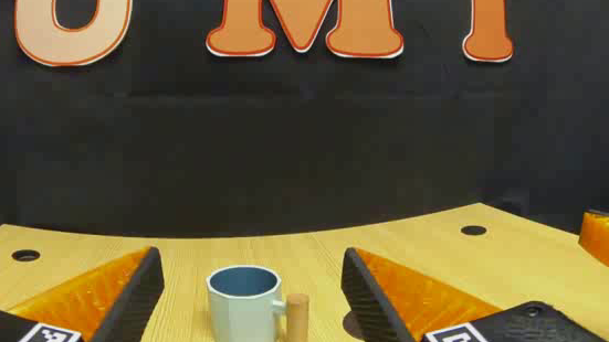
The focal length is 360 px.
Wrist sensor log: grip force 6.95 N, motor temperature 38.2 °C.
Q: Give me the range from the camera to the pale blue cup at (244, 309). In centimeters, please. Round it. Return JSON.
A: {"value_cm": 34}
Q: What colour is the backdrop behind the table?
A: The backdrop is black.
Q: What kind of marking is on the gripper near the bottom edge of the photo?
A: It has square black-and-white markers that look like printed tags.
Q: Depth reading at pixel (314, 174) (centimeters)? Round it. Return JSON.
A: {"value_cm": 69}
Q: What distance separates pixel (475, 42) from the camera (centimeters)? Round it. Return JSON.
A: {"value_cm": 69}
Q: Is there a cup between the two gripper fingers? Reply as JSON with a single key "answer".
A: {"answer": "yes"}
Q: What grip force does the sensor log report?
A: 6.95 N
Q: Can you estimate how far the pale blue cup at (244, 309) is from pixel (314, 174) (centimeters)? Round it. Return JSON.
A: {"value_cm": 39}
